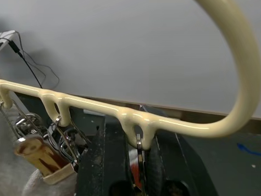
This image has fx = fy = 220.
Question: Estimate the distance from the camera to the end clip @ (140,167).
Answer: 0.081 metres.

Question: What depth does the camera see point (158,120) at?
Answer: 0.073 metres.

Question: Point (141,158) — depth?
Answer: 0.081 metres.

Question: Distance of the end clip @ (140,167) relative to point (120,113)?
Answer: 0.022 metres.

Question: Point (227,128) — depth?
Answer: 0.068 metres.

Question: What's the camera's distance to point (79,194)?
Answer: 0.057 metres.

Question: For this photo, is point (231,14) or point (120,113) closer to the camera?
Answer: Point (231,14).

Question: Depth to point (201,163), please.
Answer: 0.068 metres.

